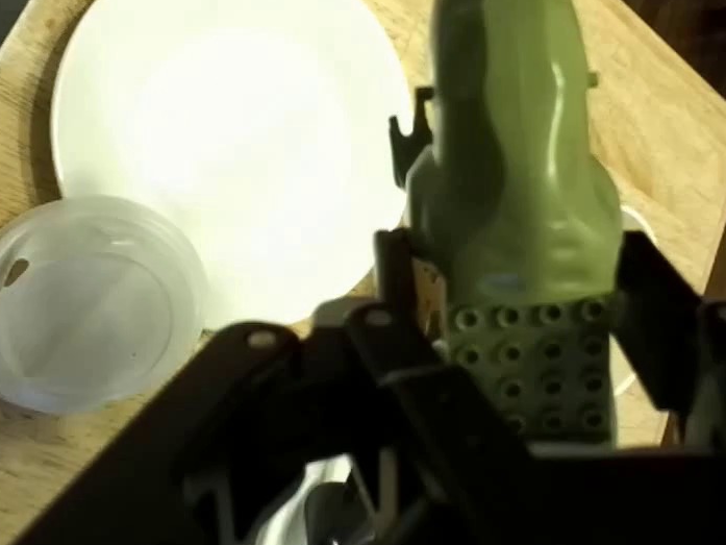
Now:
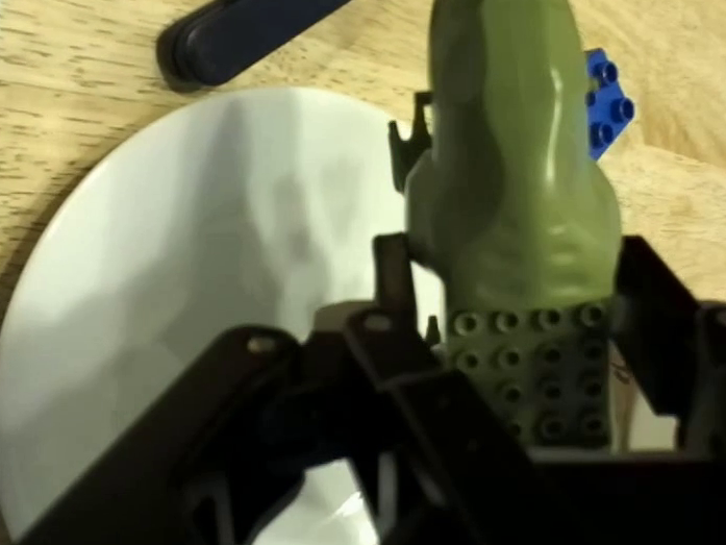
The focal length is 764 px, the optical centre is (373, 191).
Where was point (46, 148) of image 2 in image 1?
out of view
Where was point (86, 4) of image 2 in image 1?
out of view
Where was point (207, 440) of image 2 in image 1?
on the gripper
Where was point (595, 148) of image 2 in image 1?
hidden
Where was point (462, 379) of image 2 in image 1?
on the gripper
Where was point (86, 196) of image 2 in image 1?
out of view
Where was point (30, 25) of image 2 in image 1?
out of view
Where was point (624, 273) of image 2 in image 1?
on the gripper
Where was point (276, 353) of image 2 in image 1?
on the gripper
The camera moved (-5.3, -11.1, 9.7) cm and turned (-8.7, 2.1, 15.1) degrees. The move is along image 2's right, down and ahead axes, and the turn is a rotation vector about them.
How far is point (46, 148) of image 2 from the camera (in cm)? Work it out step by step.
In image 1: out of view, so can't triangulate
Depth ~ 20.5 cm
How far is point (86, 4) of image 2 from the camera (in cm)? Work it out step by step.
In image 1: out of view, so can't triangulate
Depth ~ 21.1 cm
